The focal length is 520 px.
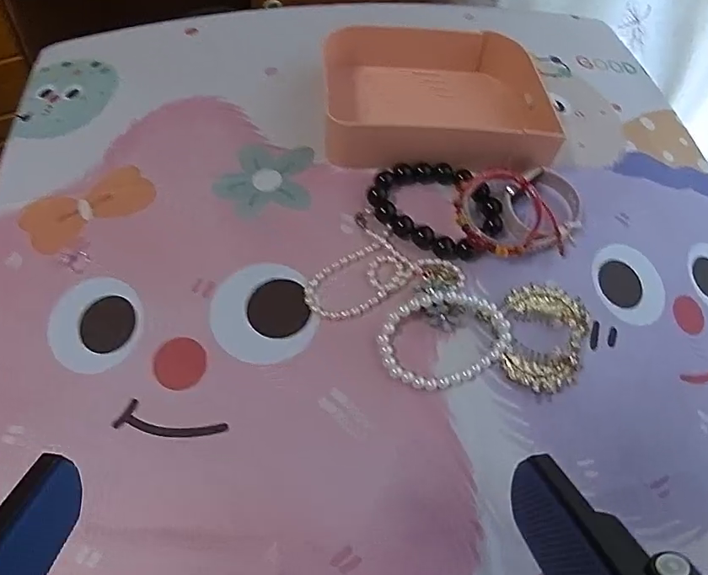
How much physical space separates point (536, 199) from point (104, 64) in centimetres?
41.8

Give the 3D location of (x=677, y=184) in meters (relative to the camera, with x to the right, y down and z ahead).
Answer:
(0.308, -0.097, 0.415)

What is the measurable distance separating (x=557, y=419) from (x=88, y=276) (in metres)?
0.327

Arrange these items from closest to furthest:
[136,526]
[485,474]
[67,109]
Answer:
[136,526]
[485,474]
[67,109]

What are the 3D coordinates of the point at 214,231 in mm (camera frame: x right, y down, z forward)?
(-97, -39, 351)

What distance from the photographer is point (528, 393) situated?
12.20 inches

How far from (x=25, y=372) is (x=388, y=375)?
0.237 meters

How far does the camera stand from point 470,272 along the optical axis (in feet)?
1.143

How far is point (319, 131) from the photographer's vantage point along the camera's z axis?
40.3 cm

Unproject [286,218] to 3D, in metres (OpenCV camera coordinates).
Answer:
(-0.047, -0.049, 0.360)

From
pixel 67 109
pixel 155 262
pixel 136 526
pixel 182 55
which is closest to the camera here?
pixel 136 526

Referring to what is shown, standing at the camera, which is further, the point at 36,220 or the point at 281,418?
the point at 36,220

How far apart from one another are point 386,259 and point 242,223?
0.339 feet

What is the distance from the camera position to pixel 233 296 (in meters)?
0.328

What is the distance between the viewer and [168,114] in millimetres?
406

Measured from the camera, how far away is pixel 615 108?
457 millimetres

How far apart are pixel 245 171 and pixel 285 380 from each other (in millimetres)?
167

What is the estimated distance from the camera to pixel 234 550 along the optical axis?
253 millimetres

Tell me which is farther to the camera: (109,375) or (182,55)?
(182,55)

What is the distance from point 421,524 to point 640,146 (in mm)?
394

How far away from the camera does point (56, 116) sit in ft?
1.320

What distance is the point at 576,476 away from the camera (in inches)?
11.23

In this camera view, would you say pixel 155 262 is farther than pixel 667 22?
No
